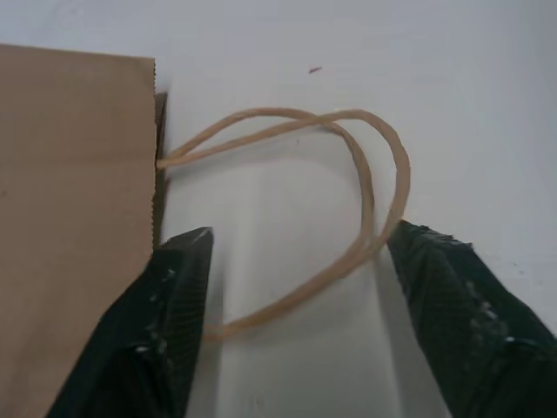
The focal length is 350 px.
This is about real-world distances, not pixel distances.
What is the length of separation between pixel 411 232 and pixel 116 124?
126 millimetres

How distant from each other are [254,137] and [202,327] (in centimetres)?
9.0

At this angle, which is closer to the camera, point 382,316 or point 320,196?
point 382,316

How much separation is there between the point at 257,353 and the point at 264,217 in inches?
1.94

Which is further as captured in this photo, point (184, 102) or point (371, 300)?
point (184, 102)

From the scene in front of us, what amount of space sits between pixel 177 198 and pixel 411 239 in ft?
0.32

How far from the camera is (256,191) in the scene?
0.458ft

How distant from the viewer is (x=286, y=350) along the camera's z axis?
10.6 centimetres

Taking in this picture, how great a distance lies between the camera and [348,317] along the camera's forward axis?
10.7 centimetres

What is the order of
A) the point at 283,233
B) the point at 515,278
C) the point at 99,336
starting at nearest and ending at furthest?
1. the point at 99,336
2. the point at 515,278
3. the point at 283,233

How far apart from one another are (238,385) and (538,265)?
9.7 centimetres

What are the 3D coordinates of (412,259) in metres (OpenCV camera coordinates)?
(0.034, 0.013, 0.087)

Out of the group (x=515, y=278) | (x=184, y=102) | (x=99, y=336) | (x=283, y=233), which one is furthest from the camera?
(x=184, y=102)

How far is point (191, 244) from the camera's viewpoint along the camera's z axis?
8.3 cm

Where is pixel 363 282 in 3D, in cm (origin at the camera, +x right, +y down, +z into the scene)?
(2.8, 2.4, 11.2)

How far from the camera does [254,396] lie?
10.1 cm

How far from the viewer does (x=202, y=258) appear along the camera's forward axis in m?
0.09

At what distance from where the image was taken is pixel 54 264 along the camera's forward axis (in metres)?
0.11

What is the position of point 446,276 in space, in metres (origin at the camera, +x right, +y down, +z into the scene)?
(0.035, 0.014, 0.071)

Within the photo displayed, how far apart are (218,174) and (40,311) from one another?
8.0cm

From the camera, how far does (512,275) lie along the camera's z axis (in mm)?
101

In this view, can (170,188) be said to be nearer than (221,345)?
No

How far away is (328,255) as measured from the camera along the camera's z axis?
0.12m
